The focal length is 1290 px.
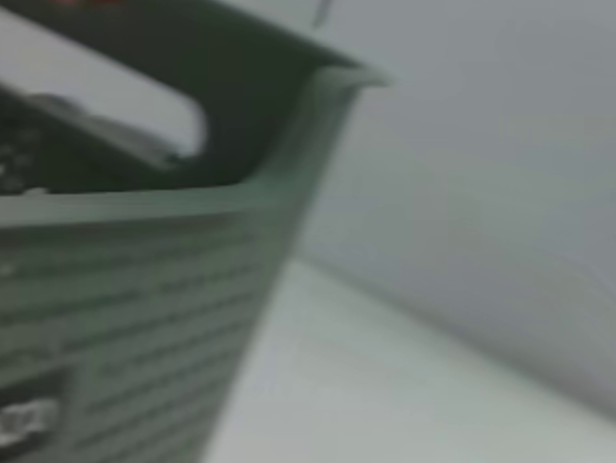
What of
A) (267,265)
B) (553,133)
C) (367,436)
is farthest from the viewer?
(553,133)

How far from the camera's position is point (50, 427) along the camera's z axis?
30.2 cm

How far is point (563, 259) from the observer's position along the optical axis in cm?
90.4

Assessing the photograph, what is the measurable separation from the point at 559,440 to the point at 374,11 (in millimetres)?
334

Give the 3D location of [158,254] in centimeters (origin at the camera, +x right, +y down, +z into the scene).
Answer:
(-3.6, 0.6, 31.3)

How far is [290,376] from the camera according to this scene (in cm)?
70.2

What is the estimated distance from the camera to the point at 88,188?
480mm

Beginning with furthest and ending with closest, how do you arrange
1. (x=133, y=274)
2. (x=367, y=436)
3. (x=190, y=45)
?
(x=367, y=436), (x=190, y=45), (x=133, y=274)

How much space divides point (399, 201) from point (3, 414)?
0.67 m

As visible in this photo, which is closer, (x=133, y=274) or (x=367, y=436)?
(x=133, y=274)

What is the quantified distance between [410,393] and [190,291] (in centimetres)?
42.8

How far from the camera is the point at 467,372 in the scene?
843 millimetres

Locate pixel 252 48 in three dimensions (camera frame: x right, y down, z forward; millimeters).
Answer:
(-19, -63, 444)

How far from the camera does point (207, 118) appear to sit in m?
0.46

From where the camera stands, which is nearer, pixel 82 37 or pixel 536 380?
pixel 82 37

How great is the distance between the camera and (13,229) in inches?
9.61

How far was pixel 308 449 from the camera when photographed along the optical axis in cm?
61.6

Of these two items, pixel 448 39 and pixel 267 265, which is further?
pixel 448 39

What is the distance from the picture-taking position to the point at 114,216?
0.897 feet

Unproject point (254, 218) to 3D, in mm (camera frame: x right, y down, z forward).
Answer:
(-15, -4, 361)

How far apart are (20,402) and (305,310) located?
55.3cm

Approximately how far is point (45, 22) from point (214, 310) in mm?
165

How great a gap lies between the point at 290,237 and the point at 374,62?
547 mm
